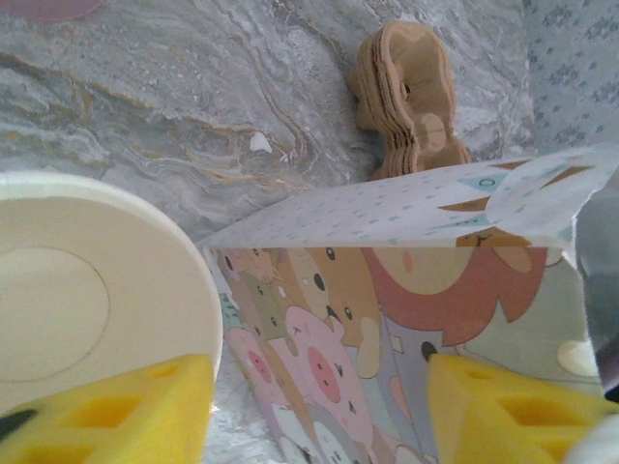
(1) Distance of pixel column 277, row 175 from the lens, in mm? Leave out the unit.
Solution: 343
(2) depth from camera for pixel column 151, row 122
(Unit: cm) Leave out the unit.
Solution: 27.9
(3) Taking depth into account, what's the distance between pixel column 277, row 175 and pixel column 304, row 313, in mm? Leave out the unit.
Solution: 199
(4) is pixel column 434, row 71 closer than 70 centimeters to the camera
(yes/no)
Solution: yes
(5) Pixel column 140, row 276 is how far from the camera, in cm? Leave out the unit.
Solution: 15.2
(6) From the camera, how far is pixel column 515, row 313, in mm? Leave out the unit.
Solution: 78
